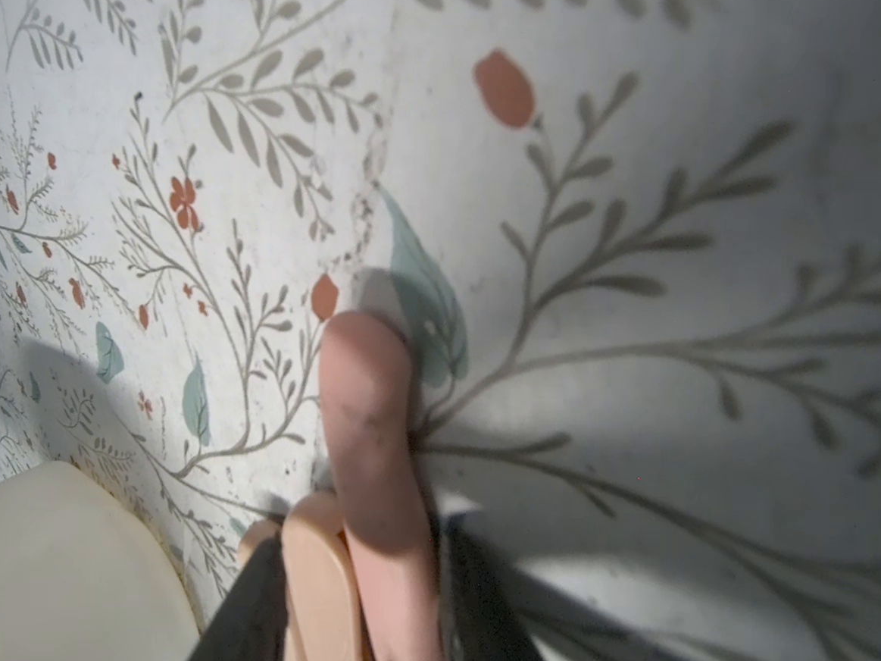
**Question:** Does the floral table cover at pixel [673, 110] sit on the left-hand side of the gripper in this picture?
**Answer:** No.

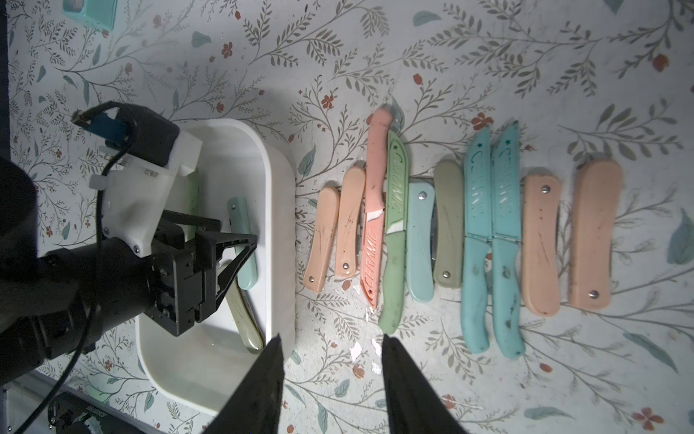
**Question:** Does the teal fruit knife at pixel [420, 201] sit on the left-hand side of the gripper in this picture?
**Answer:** No.

